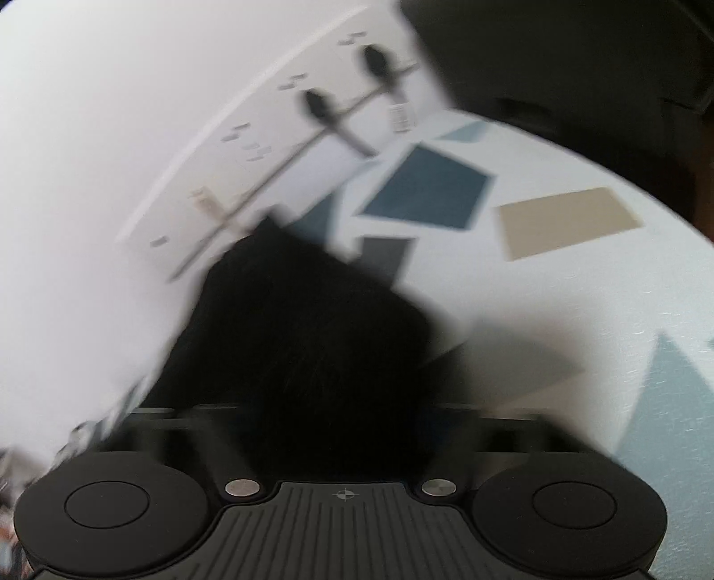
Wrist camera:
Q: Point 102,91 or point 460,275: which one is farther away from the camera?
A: Point 102,91.
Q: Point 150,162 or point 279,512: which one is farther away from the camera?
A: Point 150,162.
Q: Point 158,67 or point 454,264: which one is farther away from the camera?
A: Point 158,67.
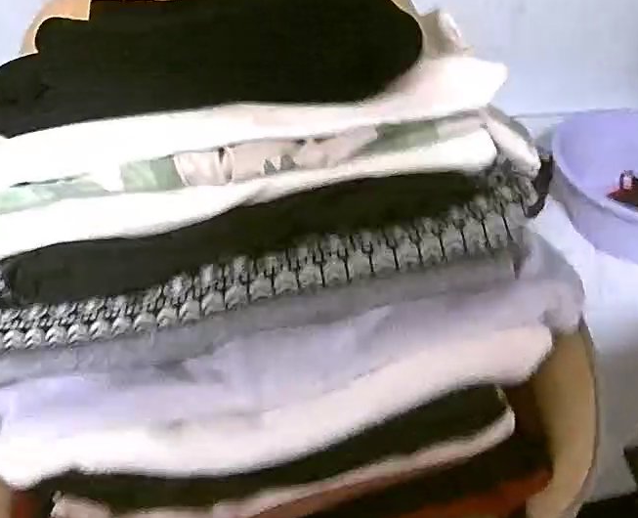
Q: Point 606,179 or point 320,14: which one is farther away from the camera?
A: Point 606,179.
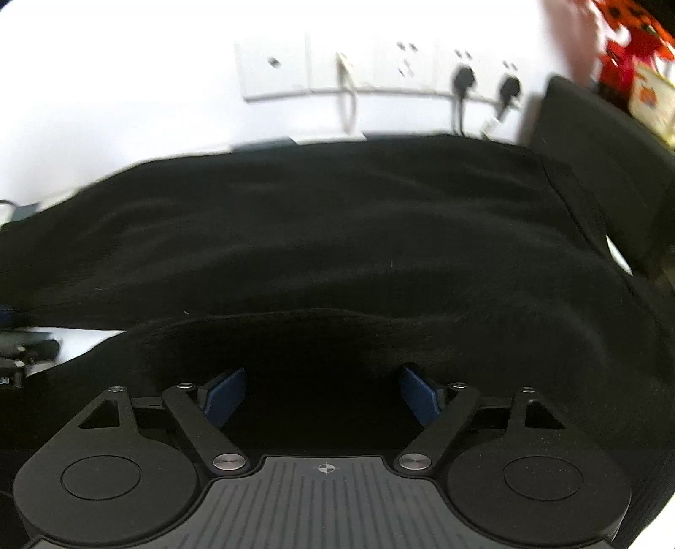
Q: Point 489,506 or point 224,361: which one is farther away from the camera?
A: Point 224,361.
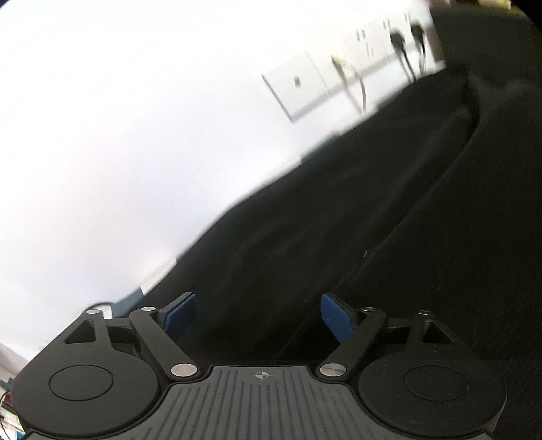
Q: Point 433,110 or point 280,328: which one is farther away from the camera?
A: Point 433,110.
